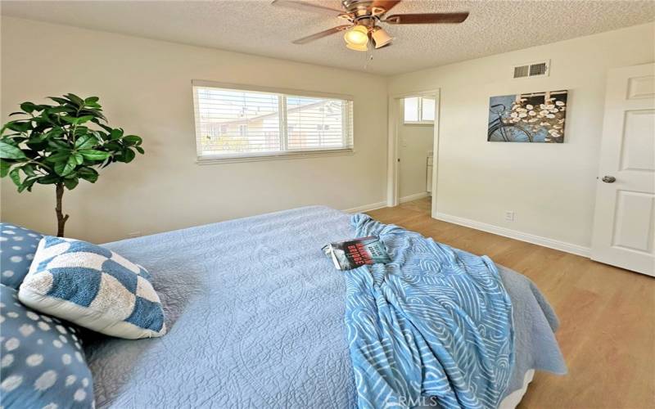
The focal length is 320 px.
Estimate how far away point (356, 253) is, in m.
1.726
